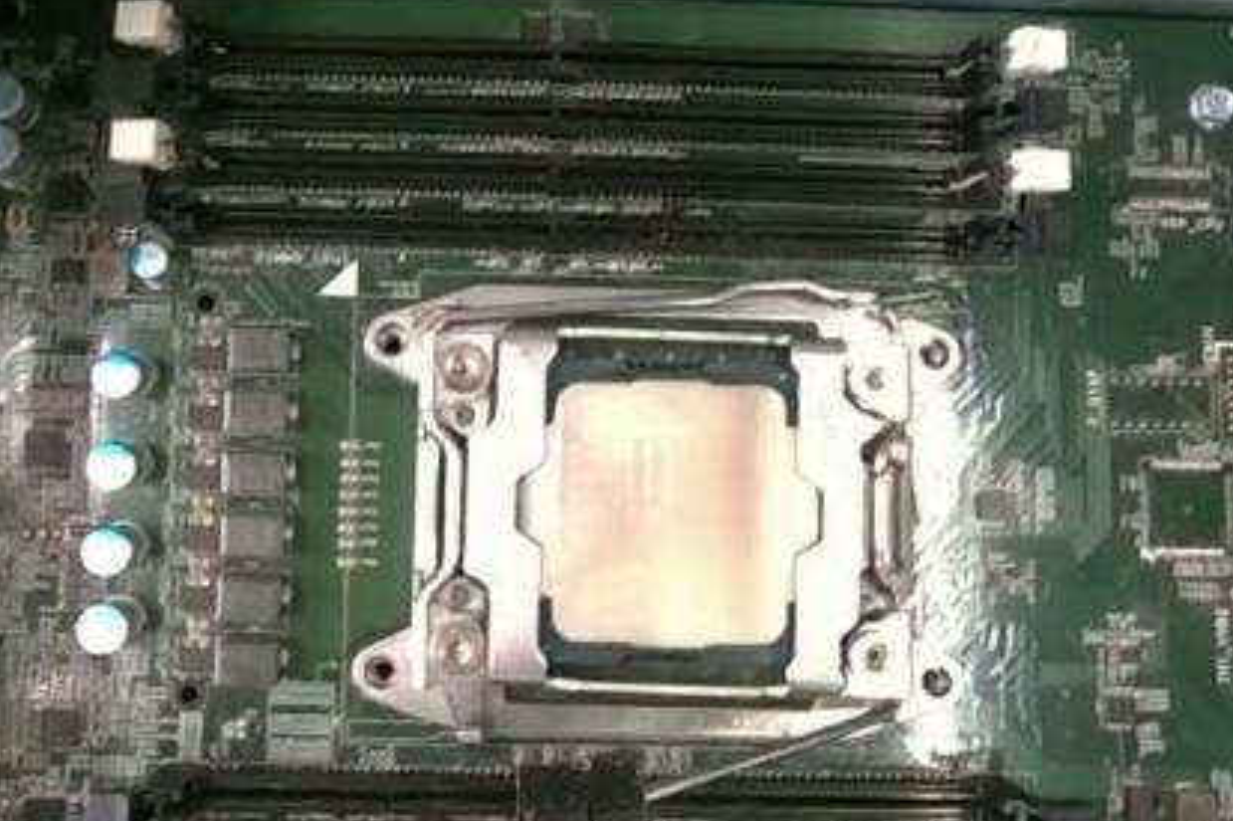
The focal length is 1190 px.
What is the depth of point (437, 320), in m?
0.20
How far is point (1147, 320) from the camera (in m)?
0.21
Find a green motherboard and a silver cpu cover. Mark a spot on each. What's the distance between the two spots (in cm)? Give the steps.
Green motherboard: at (1189, 598), depth: about 20.4 cm
Silver cpu cover: at (685, 500), depth: about 19.4 cm
Difference in the image plane: about 9.1 cm
Depth difference = 20.4 - 19.4 = 1.0 cm
Distance = sqrt(difference in the image plane^2 + depth difference^2) = sqrt(9.1^2 + 1.0^2) = 9.2 cm
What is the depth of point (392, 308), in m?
0.20
